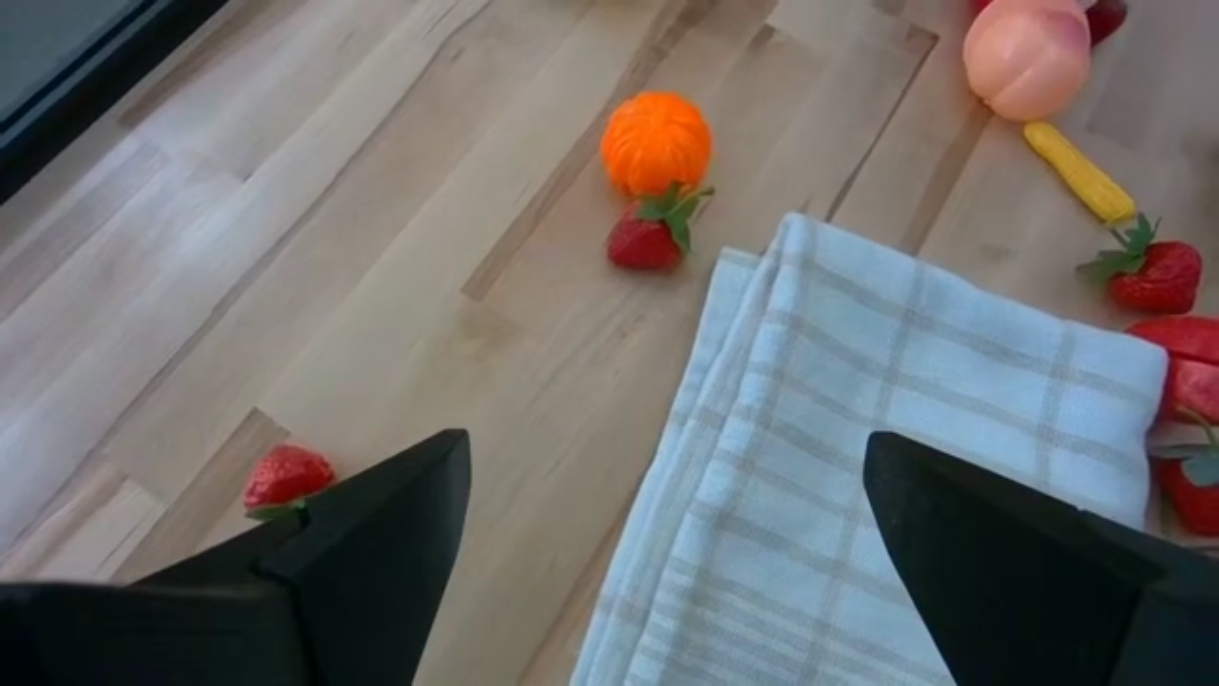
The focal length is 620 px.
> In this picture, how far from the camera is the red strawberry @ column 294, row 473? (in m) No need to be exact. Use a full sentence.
The distance between the lens and the red strawberry @ column 294, row 473 is 0.24 metres.
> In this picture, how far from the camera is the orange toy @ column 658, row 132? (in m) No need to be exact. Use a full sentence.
The distance between the lens and the orange toy @ column 658, row 132 is 0.28 metres.
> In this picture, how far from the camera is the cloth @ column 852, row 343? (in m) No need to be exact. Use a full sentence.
The distance between the lens and the cloth @ column 852, row 343 is 0.25 metres.
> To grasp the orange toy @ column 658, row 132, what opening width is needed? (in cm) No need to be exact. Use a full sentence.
In reality, the orange toy @ column 658, row 132 is 5 centimetres wide.
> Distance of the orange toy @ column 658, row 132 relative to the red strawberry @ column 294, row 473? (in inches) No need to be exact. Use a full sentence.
As the crow flies, the red strawberry @ column 294, row 473 to the orange toy @ column 658, row 132 is 8 inches.
